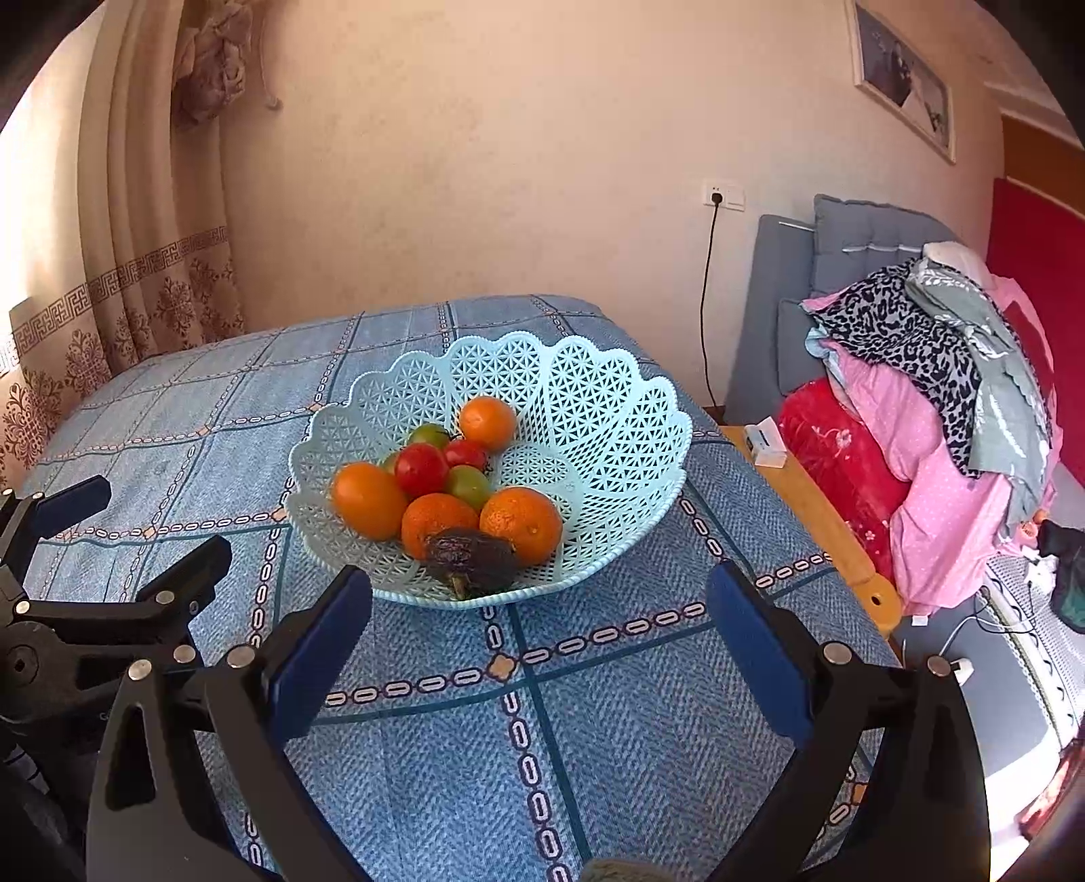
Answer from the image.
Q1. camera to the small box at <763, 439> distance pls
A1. 100.5 cm.

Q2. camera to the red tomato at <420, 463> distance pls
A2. 20.8 cm.

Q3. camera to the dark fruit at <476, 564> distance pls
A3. 15.8 cm.

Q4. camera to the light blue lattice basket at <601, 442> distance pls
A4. 26.2 cm.

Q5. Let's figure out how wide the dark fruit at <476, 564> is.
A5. I'd put it at 3.8 cm.

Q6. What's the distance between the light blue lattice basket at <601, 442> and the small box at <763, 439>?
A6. 93.2 cm or so.

